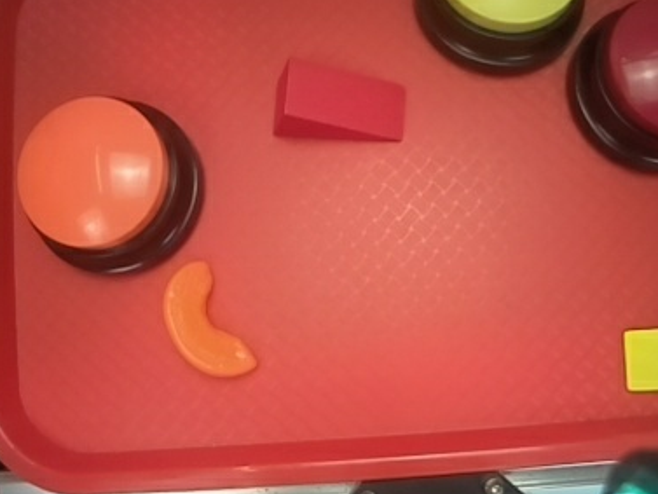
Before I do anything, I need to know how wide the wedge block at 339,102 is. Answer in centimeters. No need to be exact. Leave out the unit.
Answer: 3
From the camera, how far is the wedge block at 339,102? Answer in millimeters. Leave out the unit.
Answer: 272
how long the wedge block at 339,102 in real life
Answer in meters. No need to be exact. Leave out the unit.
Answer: 0.06
